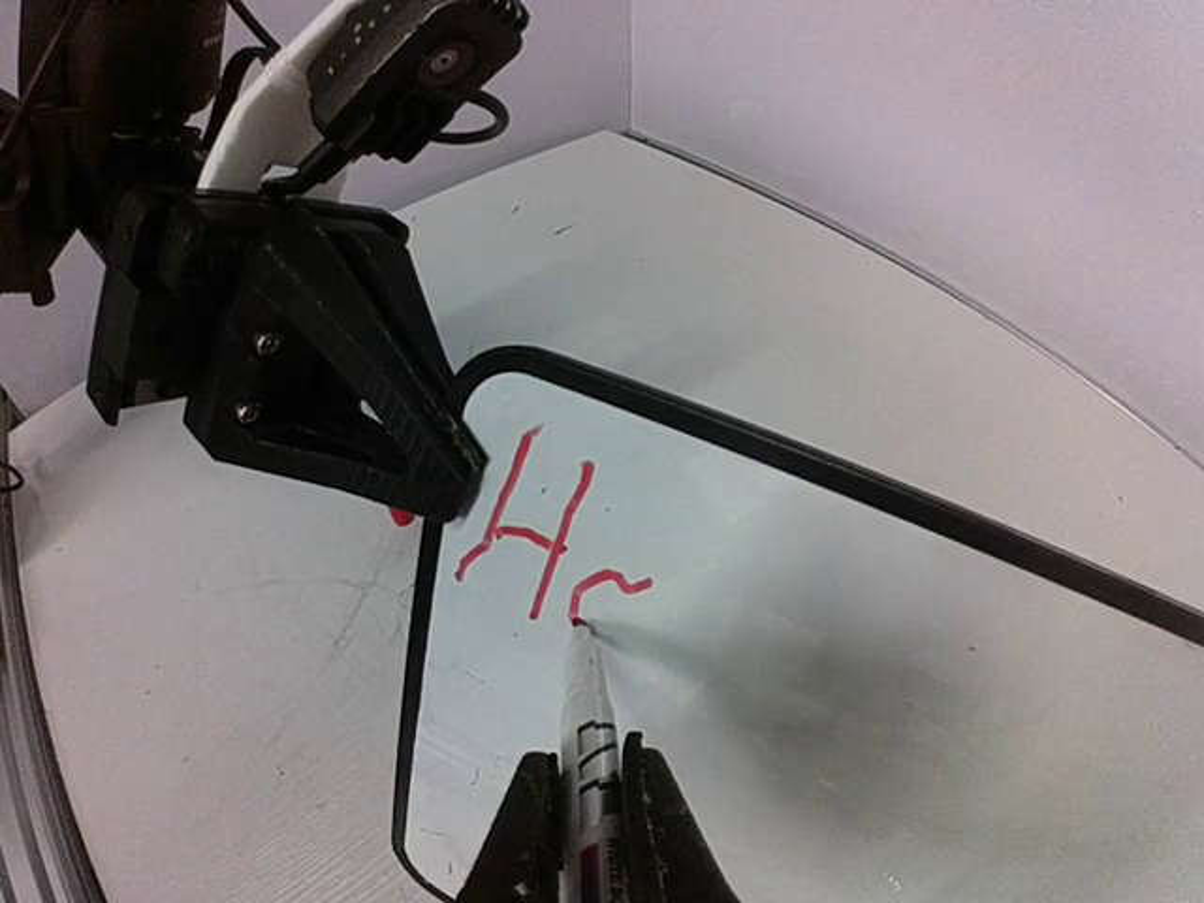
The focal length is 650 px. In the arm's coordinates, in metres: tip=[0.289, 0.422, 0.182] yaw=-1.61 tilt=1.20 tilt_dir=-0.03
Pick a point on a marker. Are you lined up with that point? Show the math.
Marker: pixel (591, 760)
Spot straight below the gripper: (604, 875)
Gap right in the image ≈ -0.002 m
Gap up in the image ≈ 0.000 m
Image right, in the arm's axes = (cos(yaw), sin(yaw)) = (cos(-1.61), sin(-1.61)) = (-0.039, -0.999)
Image up, in the arm's axes = (-sin(yaw), cos(yaw)) = (0.999, -0.039)
Move = gap right · image right + gap up · image up = -0.002 · (-0.039, -0.999) + 0.000 · (0.999, -0.039) = (0.000, 0.002) m
New position = tip + move = (0.289, 0.422) + (0.000, 0.002) = (0.289, 0.424) m
Length of the move = √(0.000² + 0.002²) = 0.002 m
Lined up (within 0.02 m)? 0.002 < 0.02, so yes
